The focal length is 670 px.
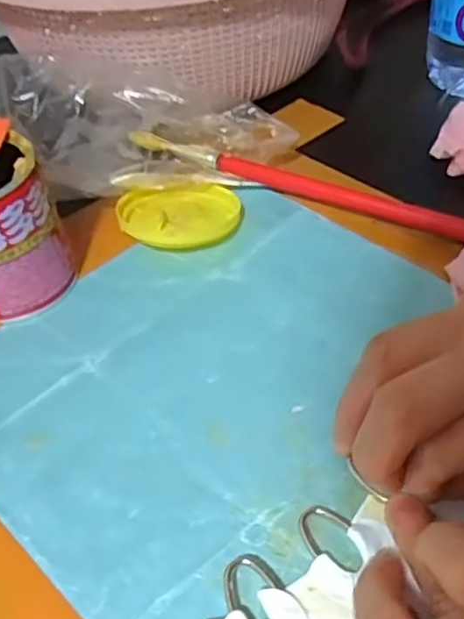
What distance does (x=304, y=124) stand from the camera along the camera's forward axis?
0.465m

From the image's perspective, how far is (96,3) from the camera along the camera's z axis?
37.1 cm

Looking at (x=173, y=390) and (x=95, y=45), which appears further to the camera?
(x=95, y=45)

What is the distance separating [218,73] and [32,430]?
250mm

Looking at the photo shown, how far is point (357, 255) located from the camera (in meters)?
0.347

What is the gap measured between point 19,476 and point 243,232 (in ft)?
0.567

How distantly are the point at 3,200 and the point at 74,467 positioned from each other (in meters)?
0.122

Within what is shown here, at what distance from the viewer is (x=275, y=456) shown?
26.8 centimetres

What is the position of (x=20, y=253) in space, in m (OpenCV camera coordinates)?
(-0.098, -0.025, 0.322)

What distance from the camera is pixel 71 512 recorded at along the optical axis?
0.261m

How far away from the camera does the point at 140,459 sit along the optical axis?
0.274 metres

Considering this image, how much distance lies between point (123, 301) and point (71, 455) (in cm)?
9.4

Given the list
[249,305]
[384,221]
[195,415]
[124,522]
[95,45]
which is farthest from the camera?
[95,45]

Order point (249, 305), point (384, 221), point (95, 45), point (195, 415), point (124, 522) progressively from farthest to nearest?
point (95, 45), point (384, 221), point (249, 305), point (195, 415), point (124, 522)

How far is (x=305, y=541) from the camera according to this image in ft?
0.787

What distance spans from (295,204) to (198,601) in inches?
8.97

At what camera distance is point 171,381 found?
30.4cm

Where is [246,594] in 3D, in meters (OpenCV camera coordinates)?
(0.005, 0.101, 0.229)

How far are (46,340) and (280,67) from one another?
24.2 centimetres

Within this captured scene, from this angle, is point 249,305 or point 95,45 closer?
point 249,305

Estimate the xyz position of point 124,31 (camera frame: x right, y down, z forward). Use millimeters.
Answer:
(-61, -157, 401)

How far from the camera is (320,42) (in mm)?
455

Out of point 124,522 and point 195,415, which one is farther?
point 195,415
